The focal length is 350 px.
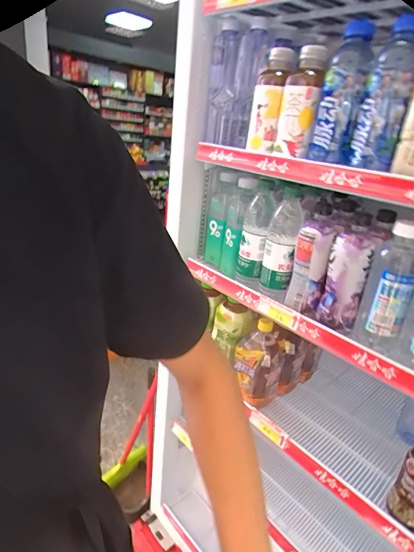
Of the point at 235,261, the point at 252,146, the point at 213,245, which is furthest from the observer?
the point at 213,245

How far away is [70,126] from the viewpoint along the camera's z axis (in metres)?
0.22

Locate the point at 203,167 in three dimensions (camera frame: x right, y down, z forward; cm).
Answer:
(-0.7, -24.5, 79.6)

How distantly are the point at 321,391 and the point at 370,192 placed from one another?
59.4 centimetres

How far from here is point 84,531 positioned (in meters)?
0.36

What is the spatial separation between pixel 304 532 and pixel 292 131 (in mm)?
905

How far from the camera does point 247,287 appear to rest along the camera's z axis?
710 mm

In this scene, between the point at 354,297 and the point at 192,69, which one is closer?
the point at 354,297

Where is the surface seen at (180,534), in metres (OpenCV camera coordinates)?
(-0.083, 0.810, 1.110)

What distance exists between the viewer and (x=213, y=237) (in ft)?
2.77

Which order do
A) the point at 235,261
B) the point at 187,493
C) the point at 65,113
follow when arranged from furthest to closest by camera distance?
the point at 187,493
the point at 235,261
the point at 65,113

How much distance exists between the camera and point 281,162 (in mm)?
601

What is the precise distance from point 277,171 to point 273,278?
0.20 metres

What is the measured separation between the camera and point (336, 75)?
53.2cm

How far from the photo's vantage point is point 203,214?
0.85 meters

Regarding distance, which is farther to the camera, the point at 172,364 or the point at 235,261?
the point at 235,261

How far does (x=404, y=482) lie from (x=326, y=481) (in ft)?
0.46

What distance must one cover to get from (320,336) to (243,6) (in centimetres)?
57.0

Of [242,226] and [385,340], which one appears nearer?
[385,340]

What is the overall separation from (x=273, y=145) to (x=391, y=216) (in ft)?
0.75

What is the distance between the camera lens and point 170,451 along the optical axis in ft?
3.81

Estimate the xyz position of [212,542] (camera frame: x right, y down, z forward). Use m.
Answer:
(0.018, 0.892, 1.186)

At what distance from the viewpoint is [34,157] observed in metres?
0.21
